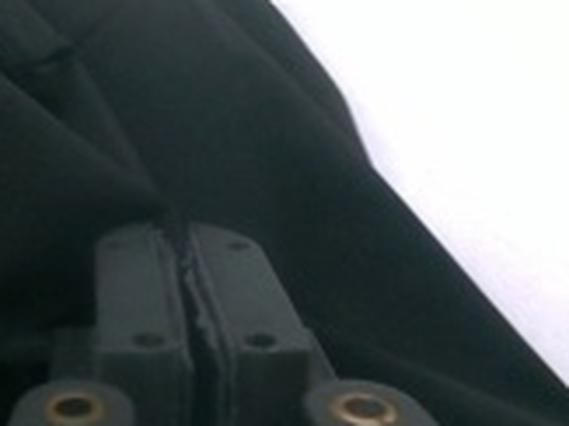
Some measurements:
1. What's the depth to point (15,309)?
4.5 inches.
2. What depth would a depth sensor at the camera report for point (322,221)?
6.9 inches.
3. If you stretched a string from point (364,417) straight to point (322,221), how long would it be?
4.1 inches.
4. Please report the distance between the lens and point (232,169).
7.0 inches.
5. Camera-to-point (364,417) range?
2.9 inches.
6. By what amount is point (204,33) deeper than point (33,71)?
1.2 inches.
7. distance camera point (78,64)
7.0 inches.
